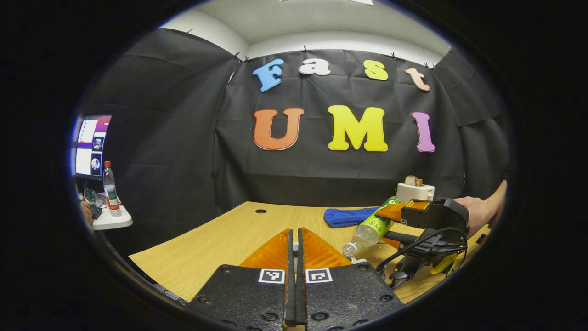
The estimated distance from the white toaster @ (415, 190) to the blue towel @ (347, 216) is 34 cm.
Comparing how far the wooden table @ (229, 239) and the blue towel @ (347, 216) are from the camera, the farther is the blue towel.
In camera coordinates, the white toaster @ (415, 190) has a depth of 47 cm.
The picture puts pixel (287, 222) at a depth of 53 cm.
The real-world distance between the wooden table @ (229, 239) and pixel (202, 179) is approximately 57 cm.
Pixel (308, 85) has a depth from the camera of 83 cm.
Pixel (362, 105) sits 74 cm from the camera.
